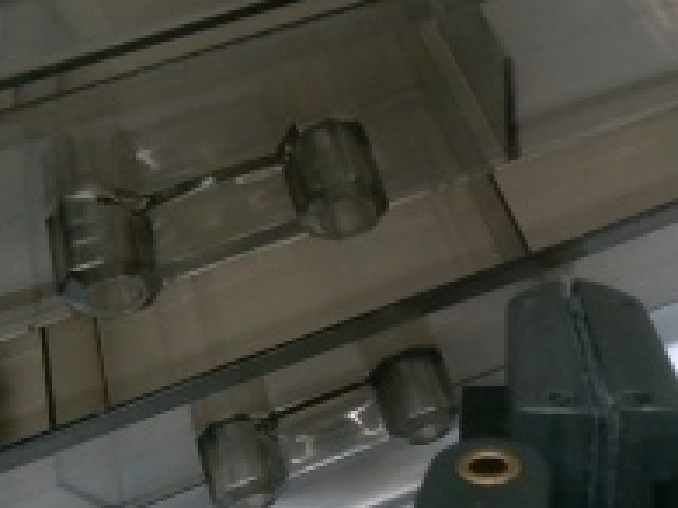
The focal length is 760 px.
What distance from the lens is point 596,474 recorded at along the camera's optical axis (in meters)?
0.070

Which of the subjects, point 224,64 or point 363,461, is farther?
point 363,461

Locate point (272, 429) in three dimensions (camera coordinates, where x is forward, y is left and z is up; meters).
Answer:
(0.091, 0.007, -0.021)

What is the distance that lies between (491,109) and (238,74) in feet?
0.099

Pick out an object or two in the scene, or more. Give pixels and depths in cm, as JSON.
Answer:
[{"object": "dumbbell-shaped handle", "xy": [328, 426], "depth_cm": 9.2}]

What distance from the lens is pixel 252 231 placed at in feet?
0.284

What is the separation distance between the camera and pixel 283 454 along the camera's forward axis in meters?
0.091

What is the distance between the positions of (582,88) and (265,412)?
5.5 cm

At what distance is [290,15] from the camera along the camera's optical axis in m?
0.074

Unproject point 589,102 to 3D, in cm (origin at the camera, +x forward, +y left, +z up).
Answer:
(9.4, -3.2, 1.9)

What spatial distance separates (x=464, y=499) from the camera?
0.062 meters

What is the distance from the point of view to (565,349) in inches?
3.16

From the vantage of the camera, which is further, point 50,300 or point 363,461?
point 363,461

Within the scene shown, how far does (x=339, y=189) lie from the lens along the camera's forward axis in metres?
0.083

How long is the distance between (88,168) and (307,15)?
0.027 meters

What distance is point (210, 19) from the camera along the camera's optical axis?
0.072 m

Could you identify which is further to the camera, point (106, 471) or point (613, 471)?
point (106, 471)

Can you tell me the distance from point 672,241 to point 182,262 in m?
0.060
